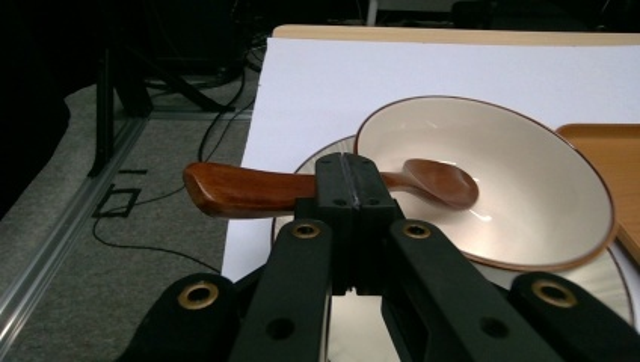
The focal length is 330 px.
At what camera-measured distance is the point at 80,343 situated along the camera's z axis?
0.74m

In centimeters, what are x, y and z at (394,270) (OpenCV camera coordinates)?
(1.7, 2.0, 7.2)

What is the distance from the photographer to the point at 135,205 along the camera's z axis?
1.02 metres

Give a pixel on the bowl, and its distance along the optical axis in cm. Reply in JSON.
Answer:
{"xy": [530, 198], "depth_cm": 17.8}

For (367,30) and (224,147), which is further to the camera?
(224,147)

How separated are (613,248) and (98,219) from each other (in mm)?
1152

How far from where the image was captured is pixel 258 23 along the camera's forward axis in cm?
186.0

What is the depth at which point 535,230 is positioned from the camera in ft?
0.55

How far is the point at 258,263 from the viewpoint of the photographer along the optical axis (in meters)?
0.19

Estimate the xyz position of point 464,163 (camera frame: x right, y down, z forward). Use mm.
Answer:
(89, -11, 203)

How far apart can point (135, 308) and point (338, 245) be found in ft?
2.97

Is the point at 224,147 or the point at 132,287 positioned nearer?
the point at 132,287

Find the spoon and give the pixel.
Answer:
(249, 190)

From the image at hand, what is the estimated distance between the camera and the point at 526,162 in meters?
0.18

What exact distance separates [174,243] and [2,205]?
52.1 cm

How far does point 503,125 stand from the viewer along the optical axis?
18.6cm

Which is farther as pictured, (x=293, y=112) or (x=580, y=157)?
(x=293, y=112)

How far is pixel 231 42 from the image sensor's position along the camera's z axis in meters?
1.42

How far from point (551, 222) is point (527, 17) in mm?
1253
